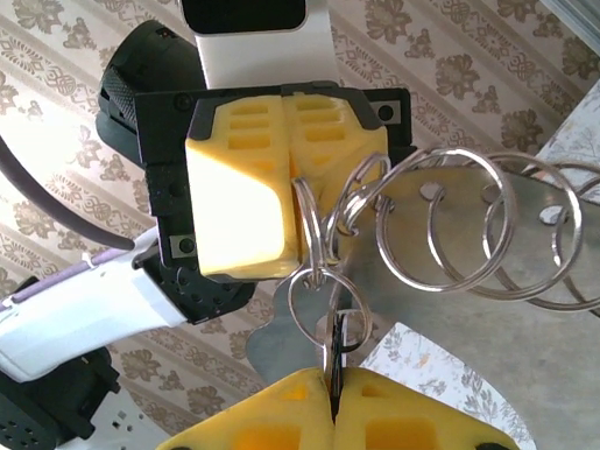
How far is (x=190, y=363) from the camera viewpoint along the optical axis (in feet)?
2.708

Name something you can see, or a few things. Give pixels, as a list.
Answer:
- small dark key [333,349]

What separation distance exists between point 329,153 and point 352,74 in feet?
2.009

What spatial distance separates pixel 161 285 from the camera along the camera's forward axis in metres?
0.283

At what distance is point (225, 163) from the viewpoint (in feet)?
0.330

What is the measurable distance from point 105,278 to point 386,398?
26.5 cm

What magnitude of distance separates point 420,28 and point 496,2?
11.7cm

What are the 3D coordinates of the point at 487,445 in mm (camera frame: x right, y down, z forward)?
(26, 30, 61)

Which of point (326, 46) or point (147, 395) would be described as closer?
point (326, 46)

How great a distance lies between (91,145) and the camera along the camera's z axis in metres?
0.710

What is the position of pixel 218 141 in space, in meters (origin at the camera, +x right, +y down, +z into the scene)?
(-0.019, -0.020, 0.110)

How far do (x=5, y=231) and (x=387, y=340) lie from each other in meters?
0.636

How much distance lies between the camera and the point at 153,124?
6.28 inches

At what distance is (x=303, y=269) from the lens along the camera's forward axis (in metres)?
0.097

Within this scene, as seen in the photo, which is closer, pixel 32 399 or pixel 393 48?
pixel 32 399

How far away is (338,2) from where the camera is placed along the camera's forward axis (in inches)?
25.33

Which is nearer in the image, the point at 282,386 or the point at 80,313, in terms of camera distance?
the point at 282,386

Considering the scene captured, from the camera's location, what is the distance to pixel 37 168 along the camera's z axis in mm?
721
